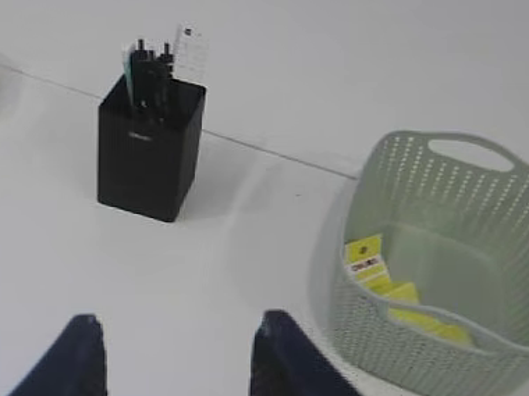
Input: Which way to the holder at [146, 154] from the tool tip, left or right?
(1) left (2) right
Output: (1)
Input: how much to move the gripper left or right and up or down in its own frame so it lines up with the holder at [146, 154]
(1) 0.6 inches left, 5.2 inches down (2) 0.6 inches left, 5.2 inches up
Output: (1)
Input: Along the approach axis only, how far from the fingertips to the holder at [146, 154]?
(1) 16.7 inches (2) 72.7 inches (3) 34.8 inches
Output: (1)
